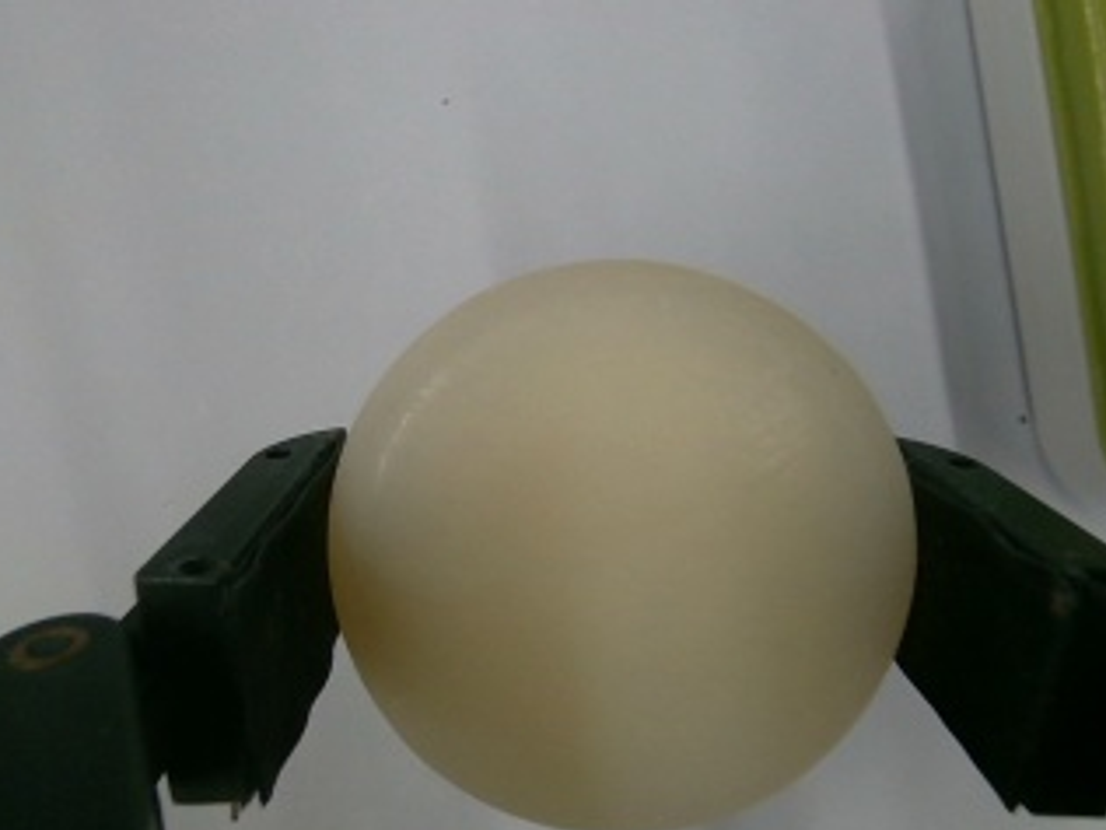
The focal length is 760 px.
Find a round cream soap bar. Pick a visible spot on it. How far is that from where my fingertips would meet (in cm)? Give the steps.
Where the fingertips would meet: at (590, 464), depth ≈ 11.2 cm
Round cream soap bar: at (621, 506), depth ≈ 7.3 cm
Ahead = object depth - fingertip depth = 7.3 - 11.2 = -3.9 cm
Right of the fingertips ≈ 0.0 cm
Down from the fingertips ≈ 0.2 cm
Distance = √(ahead² + right² + down²) = √((-3.9)² + 0.0² + 0.2²) = 3.9 cm
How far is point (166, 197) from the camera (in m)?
0.167
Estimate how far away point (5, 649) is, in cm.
6.3
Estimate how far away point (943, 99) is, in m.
0.154
